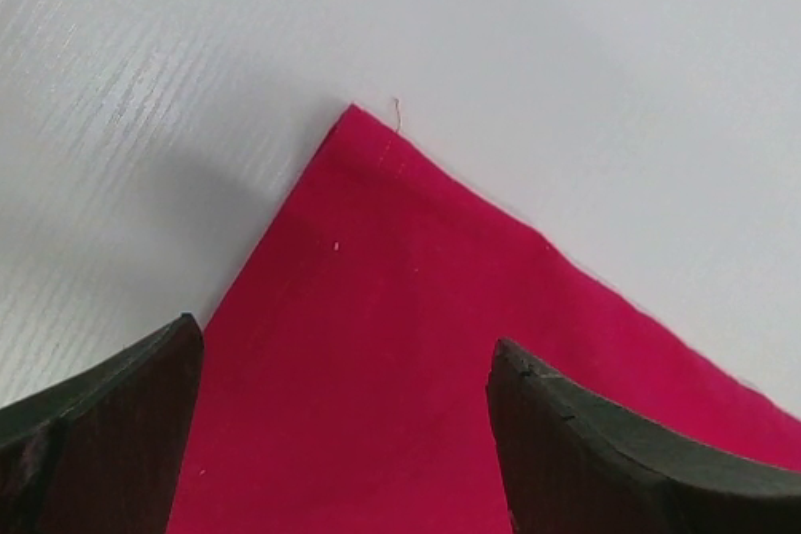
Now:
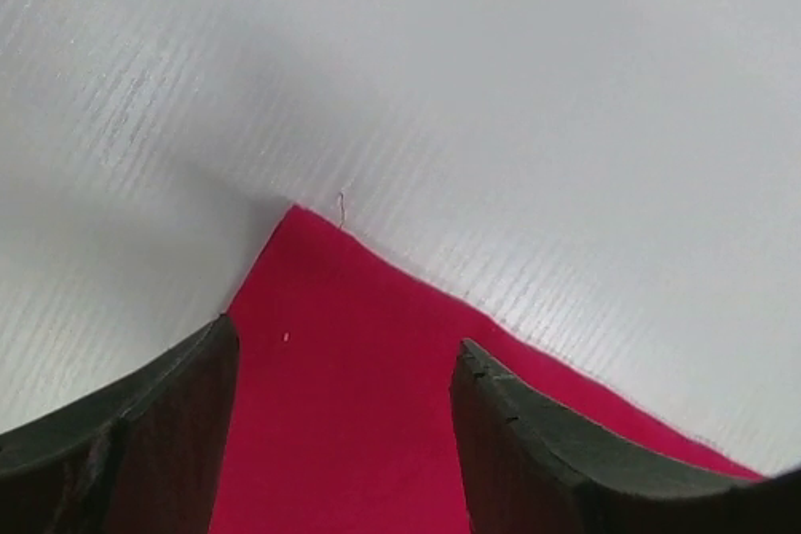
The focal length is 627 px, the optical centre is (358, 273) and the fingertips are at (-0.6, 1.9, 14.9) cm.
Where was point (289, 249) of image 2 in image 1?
[344, 151]
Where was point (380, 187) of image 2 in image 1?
[437, 92]
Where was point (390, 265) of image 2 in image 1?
[444, 174]
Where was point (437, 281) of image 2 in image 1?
[490, 195]
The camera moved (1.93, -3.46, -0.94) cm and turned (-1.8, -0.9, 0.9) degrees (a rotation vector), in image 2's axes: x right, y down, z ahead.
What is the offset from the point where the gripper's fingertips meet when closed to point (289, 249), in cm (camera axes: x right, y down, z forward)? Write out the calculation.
In image 1: (344, 151)
Lens distortion: small
Without the rotation = (344, 151) rotated by (1.8, 0.9, -0.9) degrees = (352, 131)
Shift in y = 131 - 249 = -118 px
Pixels from centre = 131 - 273 = -142 px
Depth = (focal length * move down - pixels from centre * move ahead) / shift = (627 * (-3.46) - (-142) * (-0.94)) / (-118) = (-2169.42 - 133.48) / (-118) = -2302.9 / (-118) = 19.5 cm
Right of the camera = (x - centre x) * depth / focal length = (289 - 358) * 19.5 / 627 = -2.1 cm
Down from the camera = (y - centre y) * depth / focal length = (249 - 273) * 19.5 / 627 = -0.7 cm
From the fingertips = (right, down, depth) - fingertips = (-2.1, -0.7, 19.5) - (-0.6, 1.9, 14.9) = (-1.5, -2.6, 4.6) cm
Would closing now pinch that exact spot? no
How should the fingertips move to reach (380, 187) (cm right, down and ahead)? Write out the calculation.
In image 1: (437, 92)
Lens distortion: small
Without the rotation = (437, 92) rotated by (1.8, 0.9, -0.9) degrees = (445, 69)
Shift in y = 69 - 187 = -118 px
Pixels from centre = 69 - 273 = -204 px
Depth = (focal length * move down - pixels from centre * move ahead) / shift = (627 * (-3.46) - (-204) * (-0.94)) / (-118) = (-2169.42 - 191.76) / (-118) = -2361.18 / (-118) = 20.0 cm
Right of the camera = (x - centre x) * depth / focal length = (380 - 358) * 20.0 / 627 = 0.7 cm
Down from the camera = (y - centre y) * depth / focal length = (187 - 273) * 20.0 / 627 = -2.7 cm
From the fingertips = (right, down, depth) - fingertips = (0.7, -2.7, 20.0) - (-0.6, 1.9, 14.9) = (1.3, -4.6, 5.1) cm
Would closing now pinch that exact spot? no
